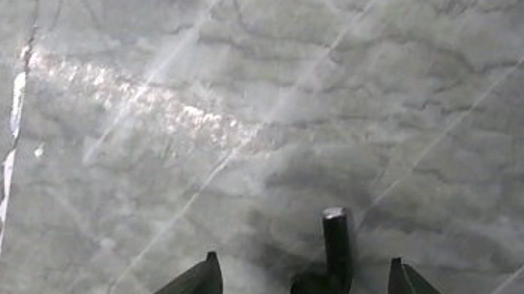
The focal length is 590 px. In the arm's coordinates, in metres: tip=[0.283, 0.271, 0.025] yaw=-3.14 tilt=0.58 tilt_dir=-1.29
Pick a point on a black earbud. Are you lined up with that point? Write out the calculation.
Black earbud: pixel (319, 291)
Spot straight below the gripper: (313, 256)
Offset right in the picture ≈ 0.003 m
Offset up in the picture ≈ -0.007 m
Picture right, in the arm's axes = (cos(yaw), sin(yaw)) = (cos(-3.14), sin(-3.14)) = (-1.000, -0.002)
Picture up, in the arm's axes = (-sin(yaw), cos(yaw)) = (0.002, -1.000)
Move = offset right × picture right + offset up × picture up = 0.003 × (-1.000, -0.002) + (-0.007) × (0.002, -1.000) = (-0.003, 0.007) m
Goal = tip + move = (0.283, 0.271) + (-0.003, 0.007) = (0.280, 0.278) m
Length of the move = √((-0.003)² + 0.007²) = 0.008 m
Lined up (within 0.02 m)? 0.008 < 0.02, so yes
